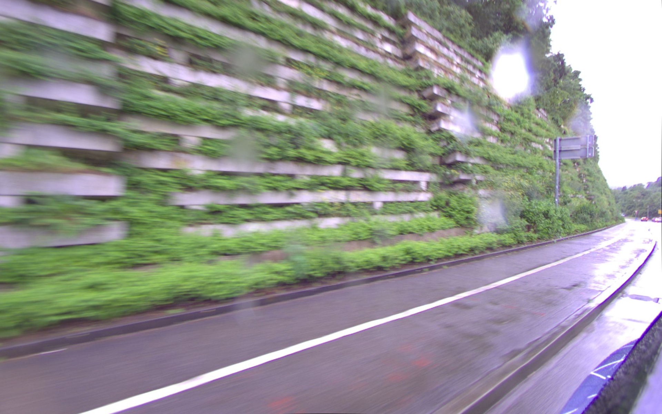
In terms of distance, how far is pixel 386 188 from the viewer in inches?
357

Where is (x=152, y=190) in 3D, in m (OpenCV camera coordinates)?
(-2.68, -0.18, 5.28)

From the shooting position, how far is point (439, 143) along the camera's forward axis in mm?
11705

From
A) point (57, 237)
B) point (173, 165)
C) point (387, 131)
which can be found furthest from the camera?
point (387, 131)

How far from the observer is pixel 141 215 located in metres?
4.67

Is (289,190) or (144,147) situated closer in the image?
(144,147)

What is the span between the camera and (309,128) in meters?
7.70

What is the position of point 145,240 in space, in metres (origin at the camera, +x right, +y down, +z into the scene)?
(-2.44, 0.48, 4.62)

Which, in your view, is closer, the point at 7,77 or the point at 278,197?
the point at 7,77

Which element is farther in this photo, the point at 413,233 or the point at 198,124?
the point at 413,233

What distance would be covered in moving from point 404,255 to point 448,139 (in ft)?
20.2

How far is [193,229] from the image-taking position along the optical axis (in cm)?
562

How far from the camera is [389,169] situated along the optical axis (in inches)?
375

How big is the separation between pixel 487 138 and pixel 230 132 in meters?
11.5

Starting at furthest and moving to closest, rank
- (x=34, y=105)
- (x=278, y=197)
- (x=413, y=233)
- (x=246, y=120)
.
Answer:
(x=413, y=233)
(x=278, y=197)
(x=246, y=120)
(x=34, y=105)

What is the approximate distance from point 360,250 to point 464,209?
510cm

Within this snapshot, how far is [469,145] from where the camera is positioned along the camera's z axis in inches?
469

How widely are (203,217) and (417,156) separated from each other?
6.73 m

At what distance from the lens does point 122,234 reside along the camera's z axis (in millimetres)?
4509

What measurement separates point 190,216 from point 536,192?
15.0m

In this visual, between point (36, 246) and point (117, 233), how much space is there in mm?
812

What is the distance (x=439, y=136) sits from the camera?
11713 millimetres

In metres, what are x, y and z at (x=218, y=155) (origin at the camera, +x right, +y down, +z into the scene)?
(-1.94, -0.83, 6.16)
